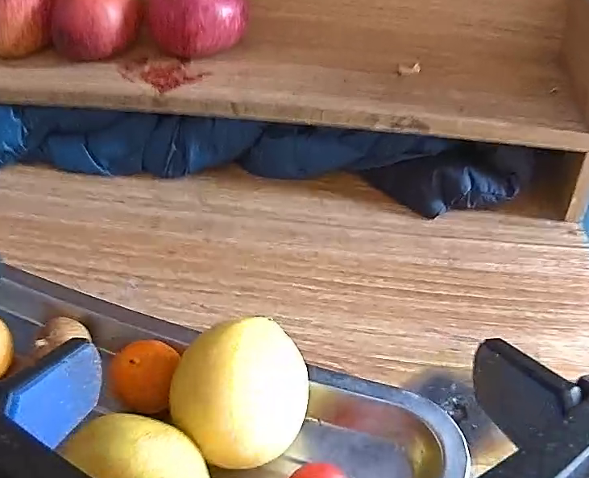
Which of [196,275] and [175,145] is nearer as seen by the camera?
[196,275]

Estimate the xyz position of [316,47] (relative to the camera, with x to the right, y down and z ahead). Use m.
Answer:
(0.016, -0.138, 0.422)

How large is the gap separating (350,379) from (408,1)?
27.7cm

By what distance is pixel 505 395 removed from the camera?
0.12 m

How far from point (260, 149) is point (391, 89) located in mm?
97

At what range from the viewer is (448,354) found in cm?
29.7

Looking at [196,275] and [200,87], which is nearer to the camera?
[196,275]

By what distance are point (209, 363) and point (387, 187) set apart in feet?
0.69

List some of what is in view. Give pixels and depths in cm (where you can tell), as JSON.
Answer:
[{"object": "dark blue jacket", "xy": [159, 141], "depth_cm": 40.4}, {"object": "brown kiwi", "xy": [61, 332]}, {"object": "wooden shelf", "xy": [401, 71], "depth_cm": 39.1}, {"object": "big yellow lemon", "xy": [240, 391], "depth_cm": 22.2}, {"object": "metal tray", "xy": [441, 430], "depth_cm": 24.5}]

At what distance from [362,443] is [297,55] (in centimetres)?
26.9

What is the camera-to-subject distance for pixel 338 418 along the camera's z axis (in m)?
0.26

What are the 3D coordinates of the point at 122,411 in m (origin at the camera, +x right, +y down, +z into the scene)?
(-0.080, 0.081, 0.266)

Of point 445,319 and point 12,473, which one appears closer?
point 12,473

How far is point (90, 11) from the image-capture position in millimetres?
376

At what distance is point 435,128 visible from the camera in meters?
0.35

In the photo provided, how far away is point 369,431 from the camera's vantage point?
25.9 centimetres

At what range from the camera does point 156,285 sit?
1.094ft

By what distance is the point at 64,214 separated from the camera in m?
0.38
